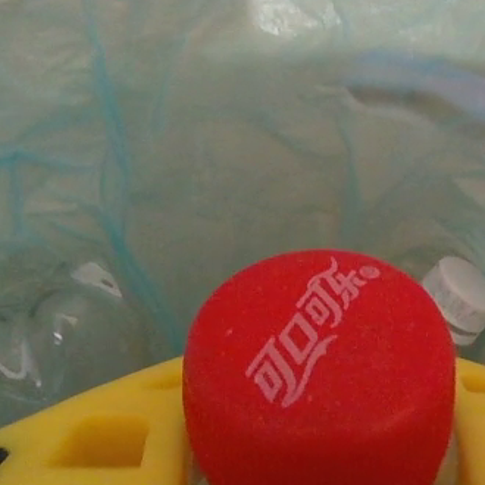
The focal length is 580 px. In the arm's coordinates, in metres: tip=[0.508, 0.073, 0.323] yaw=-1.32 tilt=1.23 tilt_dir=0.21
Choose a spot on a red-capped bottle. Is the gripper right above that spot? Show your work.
Red-capped bottle: at (318, 378)
Going straight down, the gripper lands at: (325, 386)
Gap right in the picture ≈ -0.005 m
Gap up in the picture ≈ -0.014 m
Picture right, in the arm's axes = (cos(yaw), sin(yaw)) = (cos(-1.32), sin(-1.32)) = (0.248, -0.969)
Picture up, in the arm's axes = (-sin(yaw), cos(yaw)) = (0.969, 0.248)
Move = gap right × picture right + gap up × picture up = -0.005 × (0.248, -0.969) + (-0.014) × (0.969, 0.248) = (-0.015, 0.001) m
New position = tip + move = (0.508, 0.073) + (-0.015, 0.001) = (0.493, 0.074) m
Length of the move = √((-0.015)² + 0.001²) = 0.015 m
Lined up (within 0.02 m)? 0.015 < 0.02, so yes
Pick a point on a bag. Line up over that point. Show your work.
Bag: at (302, 108)
Going straight down, the gripper lands at: (325, 386)
Gap right in the picture ≈ -0.003 m
Gap up in the picture ≈ 0.122 m
Picture right, in the arm's axes = (cos(yaw), sin(yaw)) = (cos(-1.32), sin(-1.32)) = (0.248, -0.969)
Picture up, in the arm's axes = (-sin(yaw), cos(yaw)) = (0.969, 0.248)
Move = gap right × picture right + gap up × picture up = -0.003 × (0.248, -0.969) + 0.122 × (0.969, 0.248) = (0.117, 0.033) m
New position = tip + move = (0.508, 0.073) + (0.117, 0.033) = (0.625, 0.106) m
Length of the move = √(0.117² + 0.033²) = 0.122 m
Lined up before the move (within 0.02 m)? 0.122 ≥ 0.02, so no
